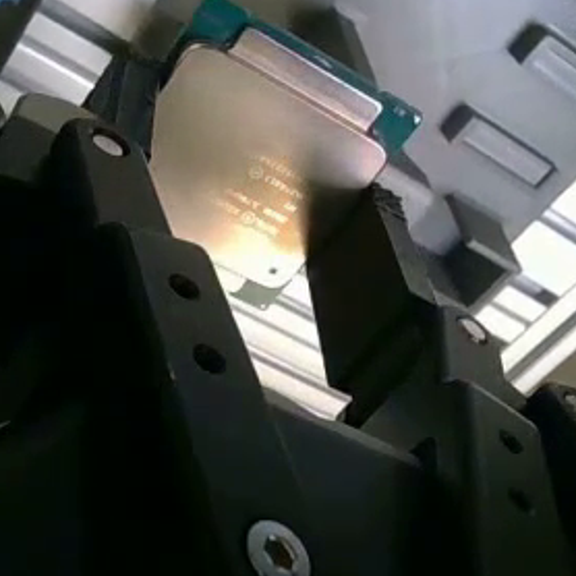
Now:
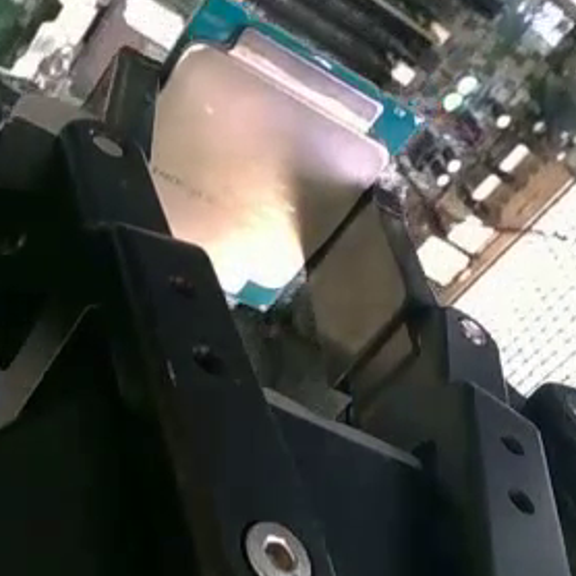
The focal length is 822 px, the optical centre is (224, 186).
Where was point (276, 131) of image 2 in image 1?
moved
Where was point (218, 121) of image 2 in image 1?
moved
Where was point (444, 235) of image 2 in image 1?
out of view
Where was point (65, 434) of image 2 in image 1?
on the gripper
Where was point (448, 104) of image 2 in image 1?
out of view
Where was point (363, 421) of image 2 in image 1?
on the gripper
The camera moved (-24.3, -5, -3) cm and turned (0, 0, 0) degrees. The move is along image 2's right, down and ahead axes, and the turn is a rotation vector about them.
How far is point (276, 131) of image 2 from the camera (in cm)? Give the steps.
In image 1: it moved, so can't triangulate
Estimated depth ≈ 13.5 cm
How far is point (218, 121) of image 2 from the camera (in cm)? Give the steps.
In image 1: it moved, so can't triangulate
Estimated depth ≈ 13.4 cm
